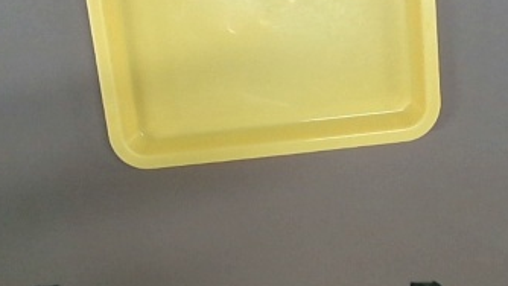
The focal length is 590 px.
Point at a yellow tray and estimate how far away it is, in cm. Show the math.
Location: (263, 9)
Edge pixels: (92, 37), (434, 1)
Size in pixels = sqrt((434 - 92)^2 + (37 - 1)^2) = 344 px
Physical size: about 33.4 cm
Depth = focal length * physical size / size in pixels = 590 * 33.4 / 344 = 57.3 cm
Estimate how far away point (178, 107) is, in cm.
61.0
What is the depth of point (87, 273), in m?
0.640
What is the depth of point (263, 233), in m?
0.634
